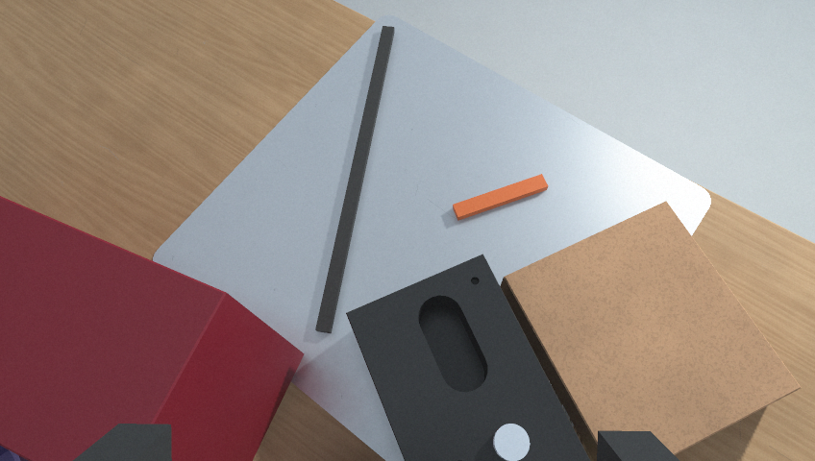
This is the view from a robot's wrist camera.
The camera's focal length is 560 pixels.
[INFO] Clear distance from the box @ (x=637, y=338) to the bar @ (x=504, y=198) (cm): 5
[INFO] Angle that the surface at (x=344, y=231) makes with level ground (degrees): 1
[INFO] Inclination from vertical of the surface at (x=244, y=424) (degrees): 0
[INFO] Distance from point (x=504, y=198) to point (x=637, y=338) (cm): 13
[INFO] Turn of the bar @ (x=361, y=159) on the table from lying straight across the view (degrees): 81
